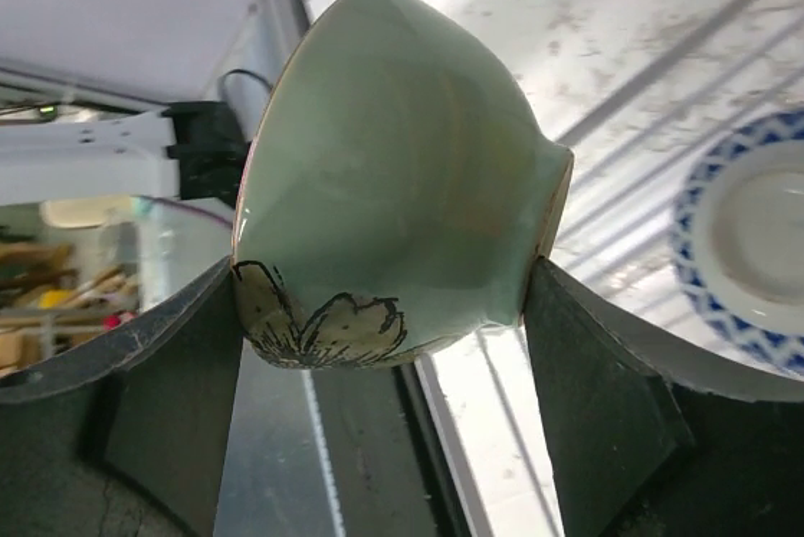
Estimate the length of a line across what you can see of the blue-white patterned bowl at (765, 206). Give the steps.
Physical size: about 9.3 cm
Edge pixels: (763, 118), (763, 362)
Apparent size = 362 - 118 = 244 px
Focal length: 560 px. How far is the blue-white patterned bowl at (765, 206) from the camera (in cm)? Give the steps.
Depth = focal length * physical size / apparent size = 560 * 9.3 / 244 = 21.3 cm
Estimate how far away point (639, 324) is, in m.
0.10
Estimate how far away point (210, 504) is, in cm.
11.1
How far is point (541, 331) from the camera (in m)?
0.13
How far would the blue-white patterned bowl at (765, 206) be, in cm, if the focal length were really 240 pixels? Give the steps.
Depth = focal length * physical size / apparent size = 240 * 9.3 / 244 = 9.1 cm
